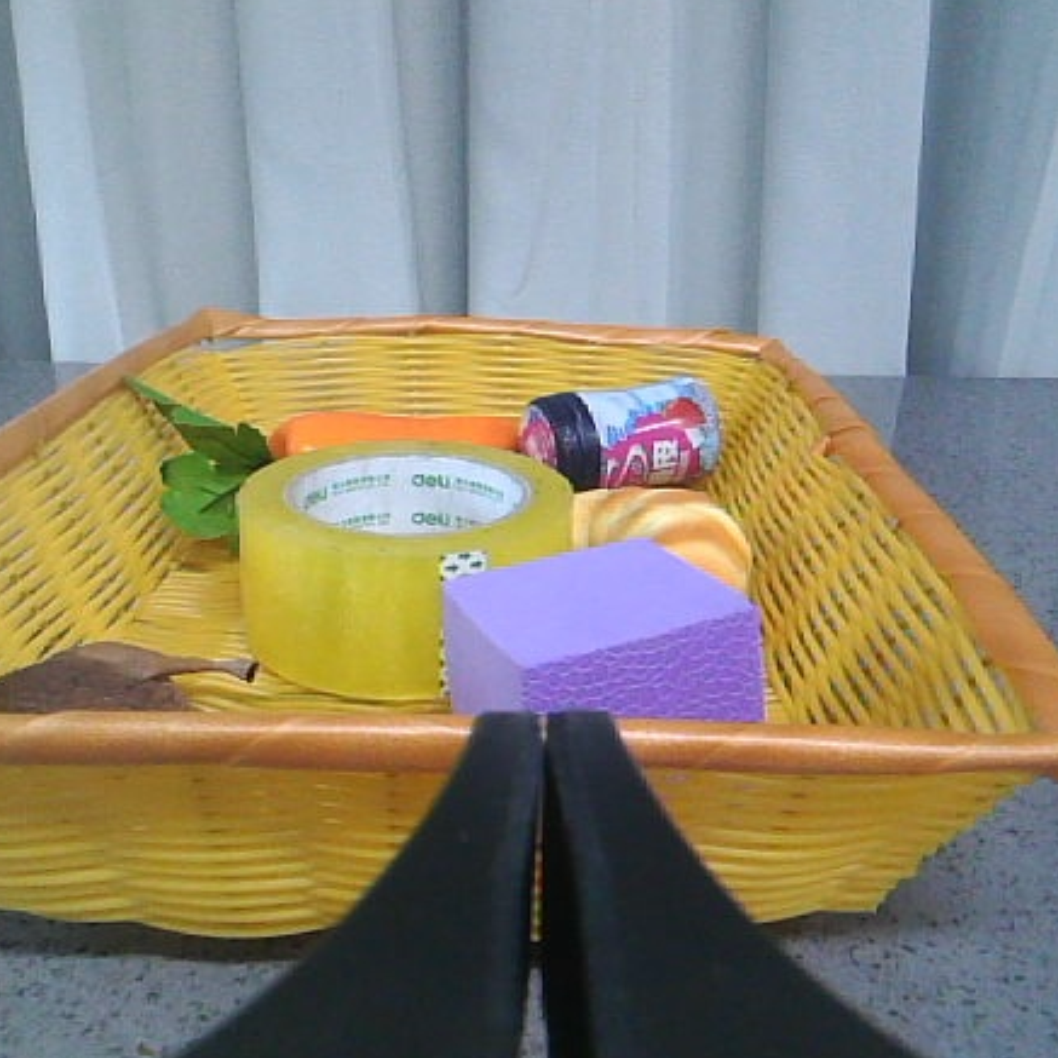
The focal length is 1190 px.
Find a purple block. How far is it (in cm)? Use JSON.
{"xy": [613, 635], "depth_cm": 25.8}
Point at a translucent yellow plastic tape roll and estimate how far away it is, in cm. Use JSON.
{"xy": [378, 572], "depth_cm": 33.9}
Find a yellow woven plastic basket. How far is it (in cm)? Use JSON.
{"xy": [913, 606], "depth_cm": 31.3}
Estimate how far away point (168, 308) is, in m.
0.75
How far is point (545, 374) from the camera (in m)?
0.57
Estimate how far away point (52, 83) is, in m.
0.69
